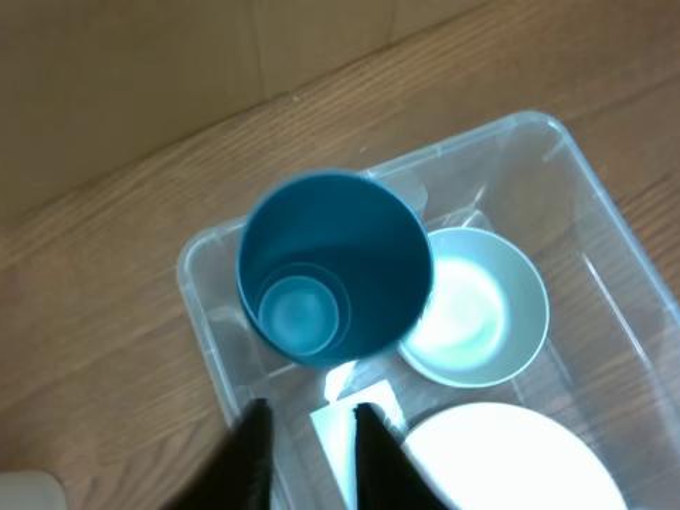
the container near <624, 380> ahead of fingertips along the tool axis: 0.195 meters
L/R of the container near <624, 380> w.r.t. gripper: Right
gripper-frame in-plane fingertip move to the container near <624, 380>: Right 0.230 meters, down 0.160 meters
